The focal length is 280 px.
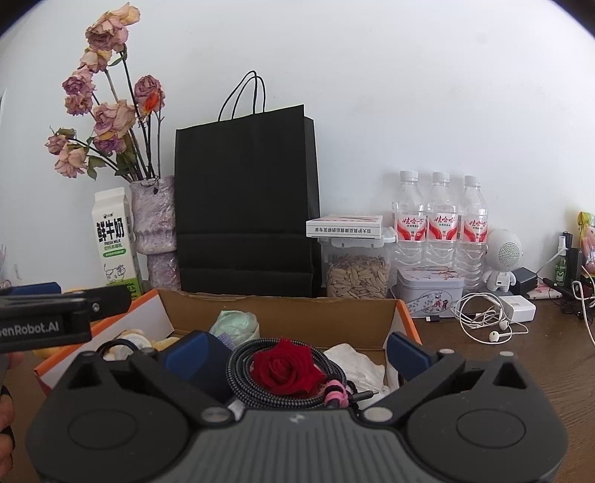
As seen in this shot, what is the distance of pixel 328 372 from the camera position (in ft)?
0.64

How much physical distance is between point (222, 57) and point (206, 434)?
2.197ft

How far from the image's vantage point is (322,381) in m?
0.19

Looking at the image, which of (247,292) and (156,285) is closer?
(247,292)

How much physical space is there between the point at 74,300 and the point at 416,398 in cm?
15.1

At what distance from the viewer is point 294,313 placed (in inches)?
12.86

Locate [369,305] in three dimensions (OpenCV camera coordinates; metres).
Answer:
(0.081, 0.043, 0.308)

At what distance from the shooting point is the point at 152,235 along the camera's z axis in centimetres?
47.8

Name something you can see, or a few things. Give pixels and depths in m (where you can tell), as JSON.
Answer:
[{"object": "seed jar", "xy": [357, 275], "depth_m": 0.418}, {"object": "pink tie", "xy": [335, 396]}, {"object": "coiled braided cable", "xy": [240, 366]}, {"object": "tin", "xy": [430, 295], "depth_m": 0.385}, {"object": "red rose", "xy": [285, 366], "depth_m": 0.188}, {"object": "white speaker", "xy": [502, 260], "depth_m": 0.409}]

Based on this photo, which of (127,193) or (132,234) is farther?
(127,193)

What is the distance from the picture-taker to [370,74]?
0.42m

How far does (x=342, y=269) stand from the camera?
42.4 centimetres

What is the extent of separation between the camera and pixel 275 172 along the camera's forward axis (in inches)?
16.05

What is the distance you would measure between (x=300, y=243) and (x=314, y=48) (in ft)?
1.33

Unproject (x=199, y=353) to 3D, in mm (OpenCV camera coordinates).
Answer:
(-44, 38, 114)

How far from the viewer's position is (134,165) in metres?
0.45

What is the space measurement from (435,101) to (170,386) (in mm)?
578
